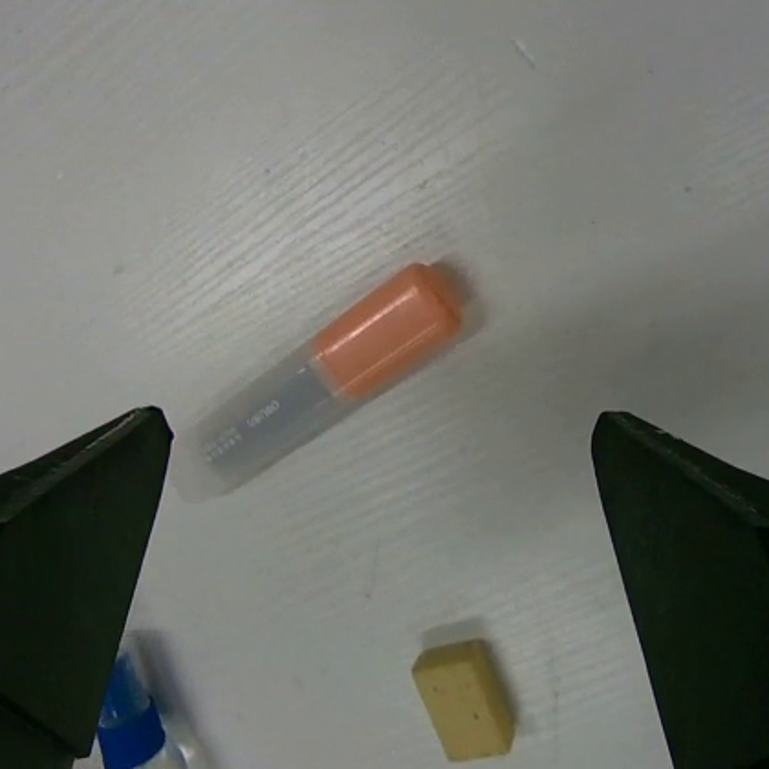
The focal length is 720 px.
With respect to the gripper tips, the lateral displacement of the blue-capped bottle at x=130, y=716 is 89 millimetres to the left.
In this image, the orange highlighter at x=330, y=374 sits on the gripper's left.
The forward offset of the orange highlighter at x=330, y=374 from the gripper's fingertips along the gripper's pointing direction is 48 millimetres.
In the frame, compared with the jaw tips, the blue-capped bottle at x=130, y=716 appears lower.
